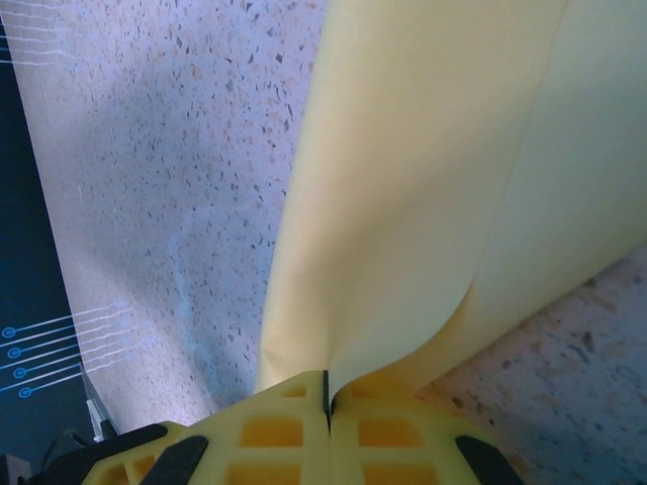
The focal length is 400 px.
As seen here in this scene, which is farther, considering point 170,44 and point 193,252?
point 193,252

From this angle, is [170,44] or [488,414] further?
[170,44]

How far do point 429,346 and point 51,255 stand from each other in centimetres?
75.7

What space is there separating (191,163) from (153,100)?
44mm

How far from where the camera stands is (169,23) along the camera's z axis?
147mm

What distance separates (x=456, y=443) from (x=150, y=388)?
29.5 cm

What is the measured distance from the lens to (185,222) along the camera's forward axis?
0.570 feet

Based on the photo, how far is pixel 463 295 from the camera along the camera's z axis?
0.070 meters

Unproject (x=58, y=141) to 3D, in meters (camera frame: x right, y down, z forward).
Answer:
(-0.279, -0.110, 0.410)

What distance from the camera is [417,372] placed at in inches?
3.20

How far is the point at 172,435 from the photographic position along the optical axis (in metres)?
0.155

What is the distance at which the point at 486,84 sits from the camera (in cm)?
6.1

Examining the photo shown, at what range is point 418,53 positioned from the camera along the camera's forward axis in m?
0.066

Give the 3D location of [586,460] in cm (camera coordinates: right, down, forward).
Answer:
(4.2, 3.4, 6.2)

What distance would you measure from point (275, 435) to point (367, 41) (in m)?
0.072

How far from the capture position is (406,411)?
0.071 metres

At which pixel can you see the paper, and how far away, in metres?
(425, 182), 0.071 metres
